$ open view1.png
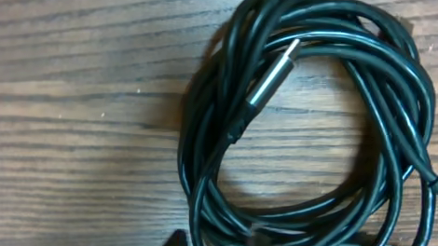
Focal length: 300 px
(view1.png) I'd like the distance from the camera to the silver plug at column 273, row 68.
Approximately 4.5 inches.

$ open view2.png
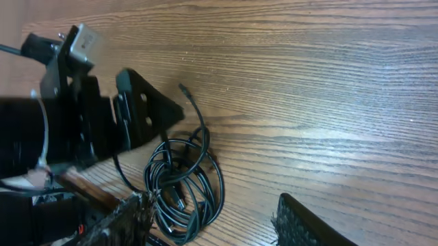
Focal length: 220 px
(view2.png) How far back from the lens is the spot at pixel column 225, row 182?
11.3 inches, roughly.

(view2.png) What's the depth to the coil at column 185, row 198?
Approximately 12.4 inches.

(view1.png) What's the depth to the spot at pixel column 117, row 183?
Its depth is about 5.6 inches.

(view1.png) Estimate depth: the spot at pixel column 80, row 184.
The camera is 5.6 inches from the spot at pixel column 80, row 184.

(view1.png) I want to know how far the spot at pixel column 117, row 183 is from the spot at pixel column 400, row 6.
6.0 inches or so.

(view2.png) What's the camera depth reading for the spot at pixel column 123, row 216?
It's about 2.7 inches away.

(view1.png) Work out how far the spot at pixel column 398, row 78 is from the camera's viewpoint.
Approximately 4.7 inches.

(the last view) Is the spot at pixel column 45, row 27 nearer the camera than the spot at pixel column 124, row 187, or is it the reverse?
Going with the spot at pixel column 124, row 187.

